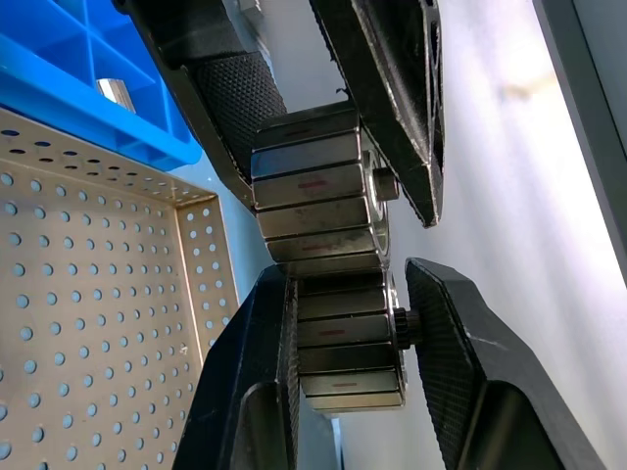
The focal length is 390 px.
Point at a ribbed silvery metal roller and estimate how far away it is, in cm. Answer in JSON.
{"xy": [323, 186], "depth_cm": 7.5}
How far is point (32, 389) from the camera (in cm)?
17.1
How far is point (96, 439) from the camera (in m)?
0.20
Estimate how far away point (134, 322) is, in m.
0.24
